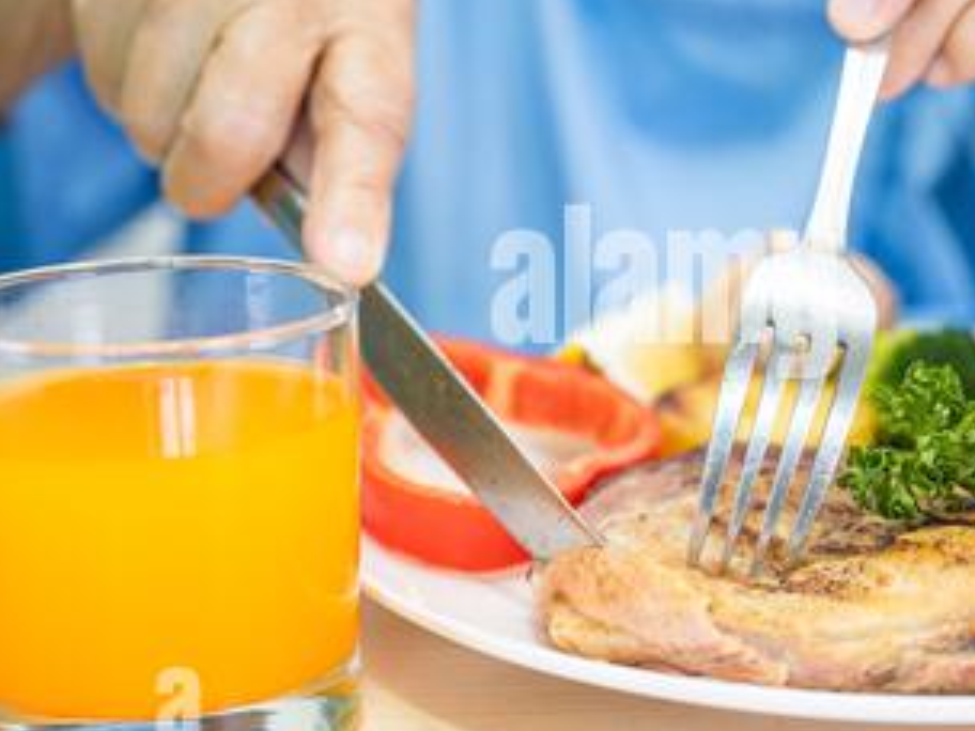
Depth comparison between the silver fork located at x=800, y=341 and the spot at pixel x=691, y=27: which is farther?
My answer is the spot at pixel x=691, y=27.
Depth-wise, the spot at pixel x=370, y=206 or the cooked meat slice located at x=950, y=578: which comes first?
The cooked meat slice located at x=950, y=578 sits closer.
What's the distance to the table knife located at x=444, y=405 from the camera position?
Its depth is about 60.0 centimetres.
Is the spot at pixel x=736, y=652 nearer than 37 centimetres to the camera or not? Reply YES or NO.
NO
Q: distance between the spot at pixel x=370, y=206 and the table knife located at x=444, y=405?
About 5.5 centimetres, straight-line.
